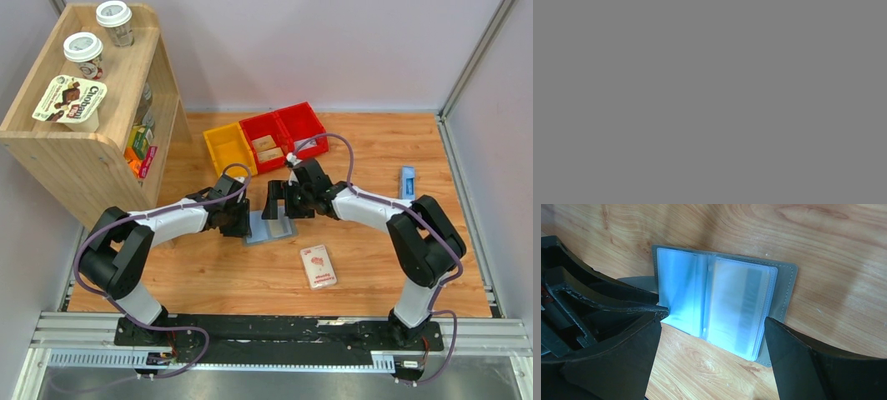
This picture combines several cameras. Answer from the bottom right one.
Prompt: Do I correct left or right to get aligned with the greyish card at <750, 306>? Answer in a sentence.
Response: To center on the greyish card at <750, 306>, the arm must translate right.

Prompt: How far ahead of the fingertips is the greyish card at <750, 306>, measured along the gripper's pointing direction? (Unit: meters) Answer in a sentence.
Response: The remaining forward travel before the fingers are even with the greyish card at <750, 306> is 0.015 meters.

